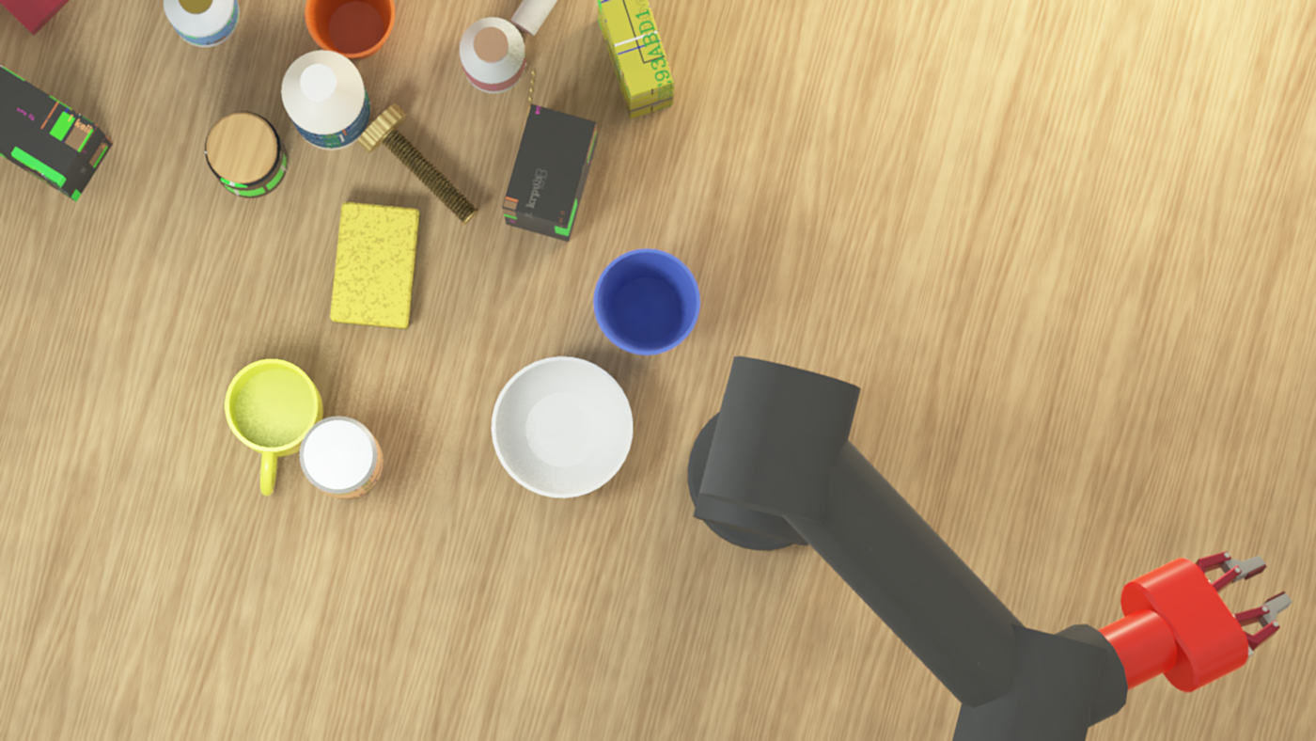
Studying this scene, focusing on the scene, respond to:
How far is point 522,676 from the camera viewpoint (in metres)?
4.99

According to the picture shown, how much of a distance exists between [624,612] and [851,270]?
35.8 centimetres

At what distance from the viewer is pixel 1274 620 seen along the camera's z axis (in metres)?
4.61

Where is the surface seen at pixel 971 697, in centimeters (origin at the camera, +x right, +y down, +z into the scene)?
(24.4, 25.4, 447.0)

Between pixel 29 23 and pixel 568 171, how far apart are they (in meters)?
0.51

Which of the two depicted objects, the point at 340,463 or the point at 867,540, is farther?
the point at 340,463

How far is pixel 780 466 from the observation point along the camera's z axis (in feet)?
14.36

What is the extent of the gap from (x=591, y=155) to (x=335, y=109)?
0.26 metres

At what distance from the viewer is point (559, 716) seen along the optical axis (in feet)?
16.36

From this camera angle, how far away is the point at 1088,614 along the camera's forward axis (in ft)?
16.39

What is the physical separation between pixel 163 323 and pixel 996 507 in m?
0.74

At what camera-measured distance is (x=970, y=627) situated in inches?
174.98

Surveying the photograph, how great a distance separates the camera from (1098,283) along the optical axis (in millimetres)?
5015

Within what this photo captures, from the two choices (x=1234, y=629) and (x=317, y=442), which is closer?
(x=1234, y=629)

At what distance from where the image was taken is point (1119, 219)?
5.02 metres

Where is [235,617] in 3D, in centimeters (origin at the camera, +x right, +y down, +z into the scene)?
(-36.8, 21.5, 499.2)
